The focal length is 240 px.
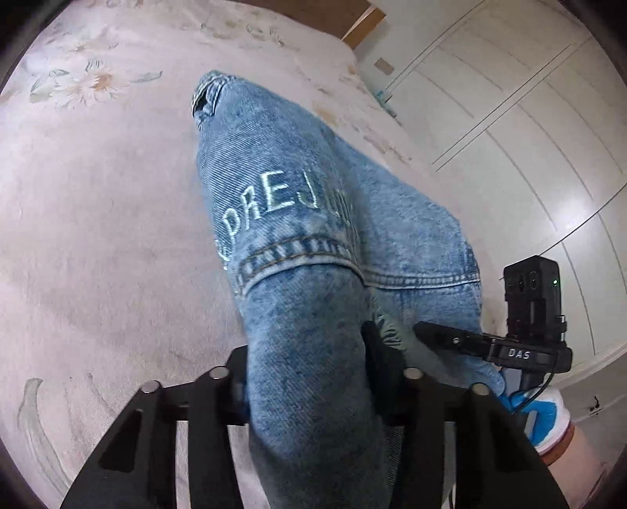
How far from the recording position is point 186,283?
0.133m

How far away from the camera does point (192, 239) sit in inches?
5.82

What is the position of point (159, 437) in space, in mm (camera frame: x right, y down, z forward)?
(-44, 49, 45)

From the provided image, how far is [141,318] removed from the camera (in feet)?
0.352

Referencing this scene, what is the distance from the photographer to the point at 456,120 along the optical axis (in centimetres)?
105.9

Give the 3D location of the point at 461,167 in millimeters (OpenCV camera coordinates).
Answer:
(807, -541, 1097)

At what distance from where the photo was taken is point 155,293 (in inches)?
4.69

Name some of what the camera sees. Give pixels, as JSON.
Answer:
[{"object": "wooden headboard", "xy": [364, 23]}, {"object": "pale floral bedspread", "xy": [98, 219]}, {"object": "blue denim jacket", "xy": [313, 204]}]

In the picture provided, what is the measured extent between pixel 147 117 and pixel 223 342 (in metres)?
0.225

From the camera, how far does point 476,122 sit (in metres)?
0.955

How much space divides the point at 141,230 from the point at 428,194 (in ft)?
1.668

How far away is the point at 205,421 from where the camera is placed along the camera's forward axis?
5.2cm

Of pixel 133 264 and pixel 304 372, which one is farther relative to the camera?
pixel 133 264

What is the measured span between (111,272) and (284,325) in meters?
0.112

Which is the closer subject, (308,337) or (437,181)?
(308,337)

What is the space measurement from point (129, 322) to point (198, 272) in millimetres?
55

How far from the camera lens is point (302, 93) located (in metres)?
0.406

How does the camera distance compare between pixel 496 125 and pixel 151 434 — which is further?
pixel 496 125
